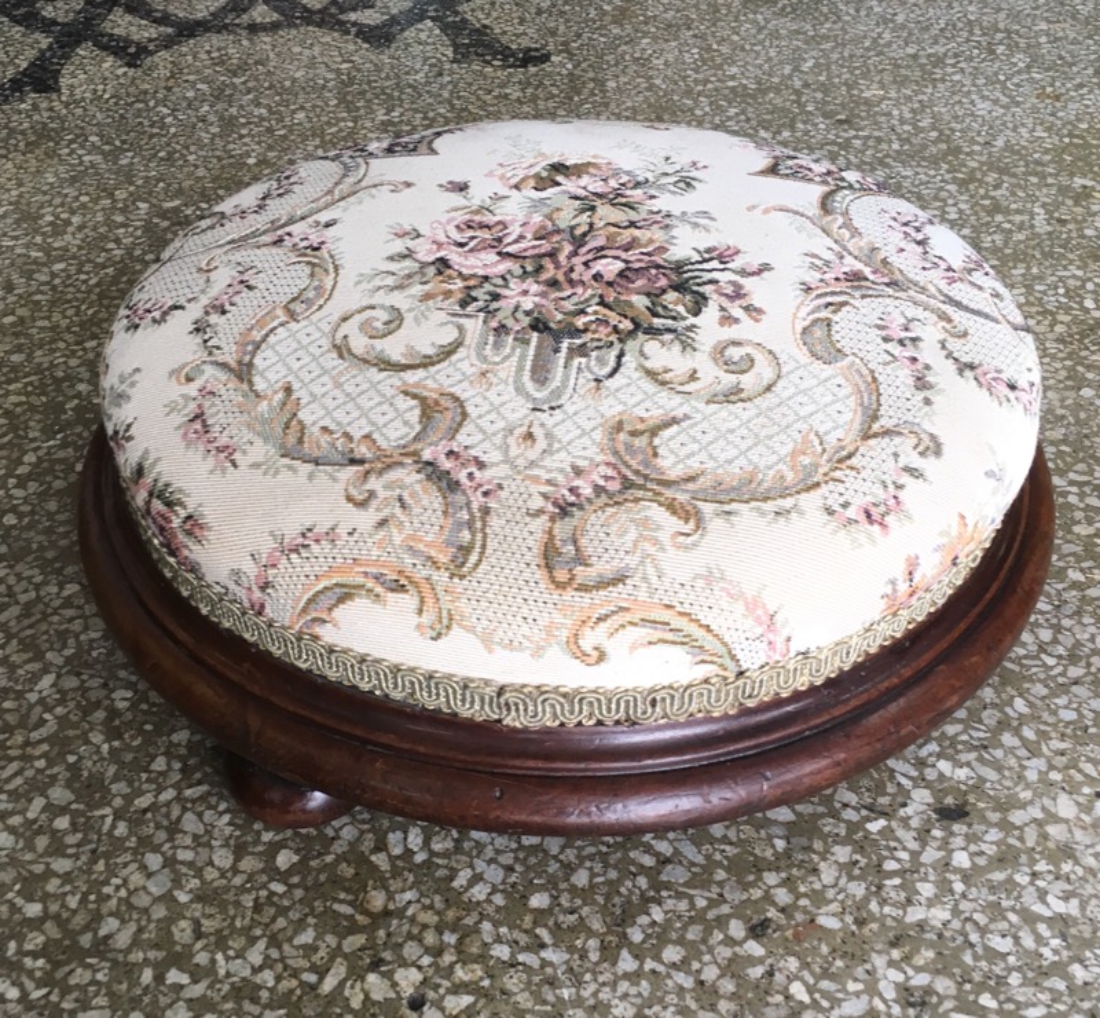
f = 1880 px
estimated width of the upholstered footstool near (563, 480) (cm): 34
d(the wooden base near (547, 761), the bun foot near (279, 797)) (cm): 12
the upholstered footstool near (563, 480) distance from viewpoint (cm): 64
